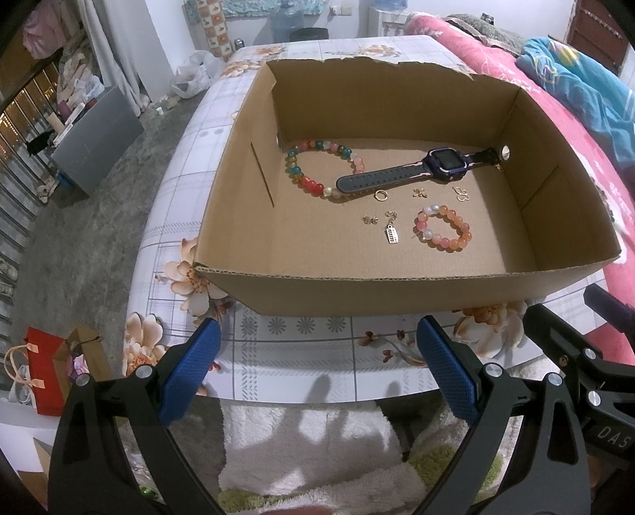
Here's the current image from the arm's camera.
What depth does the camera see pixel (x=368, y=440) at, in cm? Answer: About 22.8 cm
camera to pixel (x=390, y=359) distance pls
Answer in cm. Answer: About 18.5 cm
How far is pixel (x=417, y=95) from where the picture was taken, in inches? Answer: About 8.4 in
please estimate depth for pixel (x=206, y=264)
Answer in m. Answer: About 0.110 m
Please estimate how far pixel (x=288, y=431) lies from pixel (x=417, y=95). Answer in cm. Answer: About 37.1 cm
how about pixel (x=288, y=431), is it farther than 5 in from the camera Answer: Yes
